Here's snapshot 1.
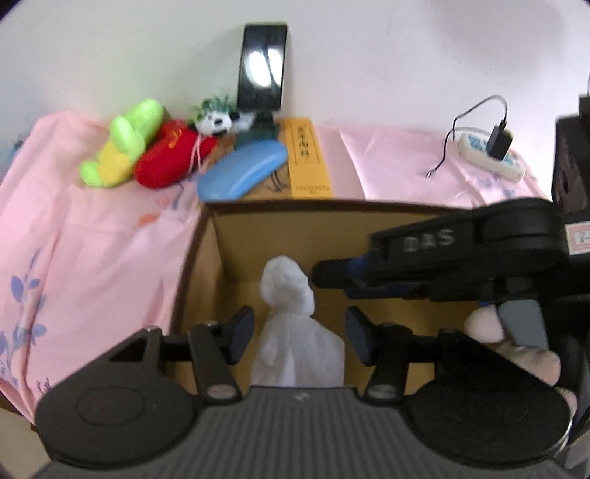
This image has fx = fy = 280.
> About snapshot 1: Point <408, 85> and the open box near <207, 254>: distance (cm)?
about 50.2 cm
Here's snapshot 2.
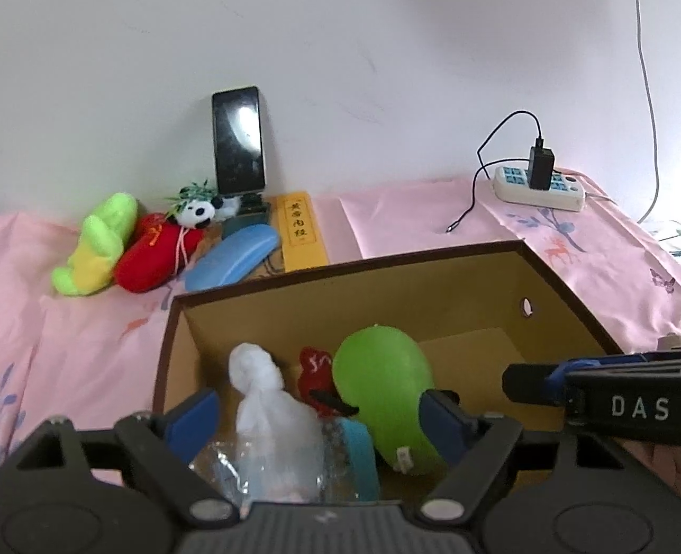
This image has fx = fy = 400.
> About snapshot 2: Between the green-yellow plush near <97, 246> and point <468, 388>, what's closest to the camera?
point <468, 388>
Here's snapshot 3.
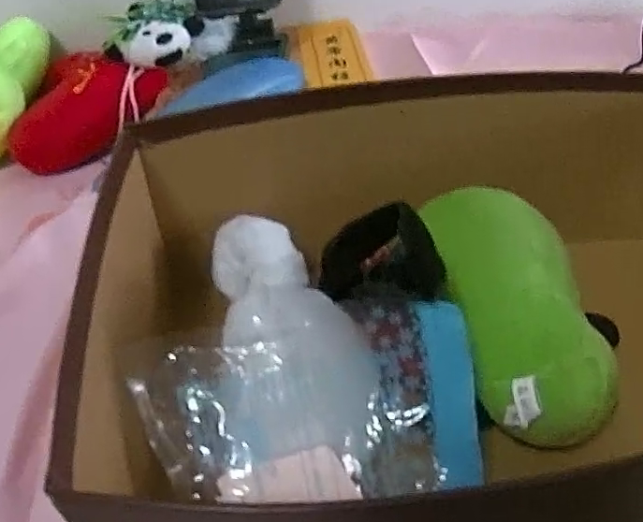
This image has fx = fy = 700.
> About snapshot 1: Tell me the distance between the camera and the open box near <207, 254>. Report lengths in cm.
about 19.7 cm
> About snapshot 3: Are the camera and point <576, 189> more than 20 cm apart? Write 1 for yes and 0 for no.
1
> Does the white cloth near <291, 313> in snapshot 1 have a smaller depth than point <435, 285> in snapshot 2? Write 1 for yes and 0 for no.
1
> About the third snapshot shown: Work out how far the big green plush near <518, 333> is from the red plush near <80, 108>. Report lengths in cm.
about 39.6 cm
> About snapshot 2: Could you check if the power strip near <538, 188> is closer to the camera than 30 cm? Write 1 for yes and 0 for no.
0
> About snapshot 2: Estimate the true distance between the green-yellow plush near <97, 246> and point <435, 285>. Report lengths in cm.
about 42.1 cm
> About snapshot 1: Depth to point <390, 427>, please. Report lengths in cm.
about 4.7 cm
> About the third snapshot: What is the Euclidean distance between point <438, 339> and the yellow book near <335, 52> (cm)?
about 42.1 cm
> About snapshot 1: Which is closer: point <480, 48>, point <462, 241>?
point <462, 241>
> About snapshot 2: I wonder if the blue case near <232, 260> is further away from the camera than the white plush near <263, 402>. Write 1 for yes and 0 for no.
1
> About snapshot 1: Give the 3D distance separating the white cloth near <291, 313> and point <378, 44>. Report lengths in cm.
about 47.7 cm
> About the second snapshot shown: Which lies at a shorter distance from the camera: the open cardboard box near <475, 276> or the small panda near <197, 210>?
the open cardboard box
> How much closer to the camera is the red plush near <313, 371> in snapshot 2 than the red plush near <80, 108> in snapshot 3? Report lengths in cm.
17.8 cm
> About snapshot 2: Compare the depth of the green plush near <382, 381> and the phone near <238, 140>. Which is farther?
the phone
